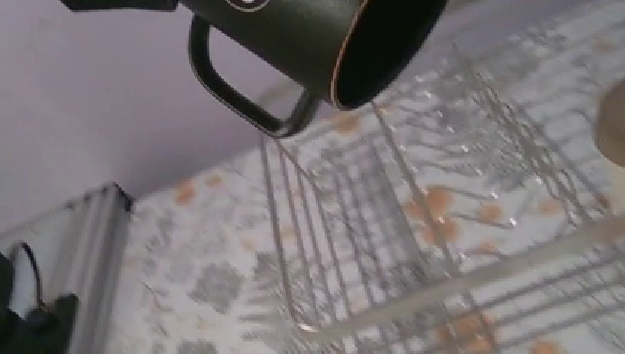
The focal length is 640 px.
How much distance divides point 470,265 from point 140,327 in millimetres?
307

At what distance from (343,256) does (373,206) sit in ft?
0.20

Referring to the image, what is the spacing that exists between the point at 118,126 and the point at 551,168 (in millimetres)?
505

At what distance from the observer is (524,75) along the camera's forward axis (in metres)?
0.66

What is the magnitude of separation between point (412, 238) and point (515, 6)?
35.2 cm

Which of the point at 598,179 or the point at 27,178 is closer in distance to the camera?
the point at 598,179

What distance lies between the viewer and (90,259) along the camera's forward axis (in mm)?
724

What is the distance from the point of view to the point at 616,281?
0.45m

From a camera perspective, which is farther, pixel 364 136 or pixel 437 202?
pixel 364 136

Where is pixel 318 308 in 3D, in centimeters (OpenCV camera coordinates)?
(0.3, 10.8, 52.8)

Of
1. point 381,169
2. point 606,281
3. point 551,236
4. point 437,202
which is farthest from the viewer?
point 381,169

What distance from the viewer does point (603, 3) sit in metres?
0.70

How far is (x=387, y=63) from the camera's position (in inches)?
11.43

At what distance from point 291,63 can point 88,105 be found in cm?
59.0

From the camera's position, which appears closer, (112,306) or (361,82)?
(361,82)

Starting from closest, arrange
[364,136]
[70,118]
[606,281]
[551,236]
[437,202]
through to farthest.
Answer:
[606,281], [551,236], [437,202], [364,136], [70,118]

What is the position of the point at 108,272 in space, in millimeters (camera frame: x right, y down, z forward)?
(-231, 107, 694)

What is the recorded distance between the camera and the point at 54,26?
720 millimetres

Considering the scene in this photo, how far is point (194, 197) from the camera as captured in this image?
29.15 inches

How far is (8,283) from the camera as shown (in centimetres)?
53.9

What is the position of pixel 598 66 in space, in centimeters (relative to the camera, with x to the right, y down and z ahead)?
(24.8, -9.6, 62.9)

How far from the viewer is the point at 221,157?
84.2 centimetres

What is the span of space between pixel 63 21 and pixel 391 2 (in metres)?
0.54
